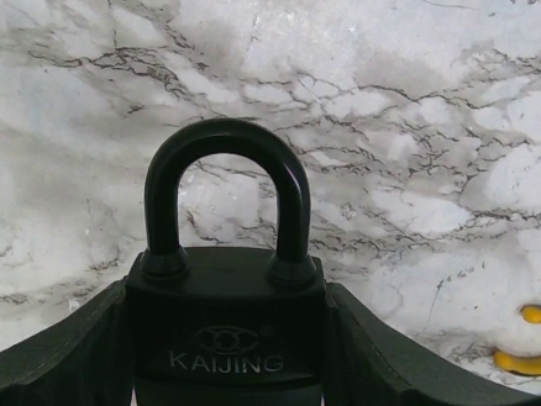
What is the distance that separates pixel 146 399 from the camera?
0.443ft

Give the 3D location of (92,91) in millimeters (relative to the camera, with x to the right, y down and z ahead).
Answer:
(-79, -49, 214)

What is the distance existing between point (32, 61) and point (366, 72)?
15.5 cm

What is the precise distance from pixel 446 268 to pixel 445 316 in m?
0.043

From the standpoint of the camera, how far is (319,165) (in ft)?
0.865

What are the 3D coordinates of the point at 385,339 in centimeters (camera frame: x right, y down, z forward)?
(2.3, 2.7, 9.6)

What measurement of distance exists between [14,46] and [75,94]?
0.030m

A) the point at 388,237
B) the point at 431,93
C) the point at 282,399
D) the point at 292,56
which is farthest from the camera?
the point at 388,237

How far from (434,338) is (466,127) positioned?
0.521ft

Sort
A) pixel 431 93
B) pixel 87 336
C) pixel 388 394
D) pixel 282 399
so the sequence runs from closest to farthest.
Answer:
pixel 388 394
pixel 87 336
pixel 282 399
pixel 431 93

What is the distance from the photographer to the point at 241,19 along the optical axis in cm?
22.0

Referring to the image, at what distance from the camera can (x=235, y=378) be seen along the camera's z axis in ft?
0.425

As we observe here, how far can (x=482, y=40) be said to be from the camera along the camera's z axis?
0.261 meters

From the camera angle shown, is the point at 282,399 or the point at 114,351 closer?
the point at 114,351

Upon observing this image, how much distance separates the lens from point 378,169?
276 millimetres

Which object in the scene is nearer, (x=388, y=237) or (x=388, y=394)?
(x=388, y=394)

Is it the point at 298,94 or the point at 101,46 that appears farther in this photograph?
the point at 298,94

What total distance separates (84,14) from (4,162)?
2.95 inches

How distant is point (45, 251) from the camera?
237 millimetres

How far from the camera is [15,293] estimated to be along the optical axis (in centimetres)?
24.1

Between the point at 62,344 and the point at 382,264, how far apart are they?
0.244m

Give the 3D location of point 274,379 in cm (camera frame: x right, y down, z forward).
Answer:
(0.1, 4.8, 13.0)

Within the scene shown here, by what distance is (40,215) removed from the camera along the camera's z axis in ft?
0.752
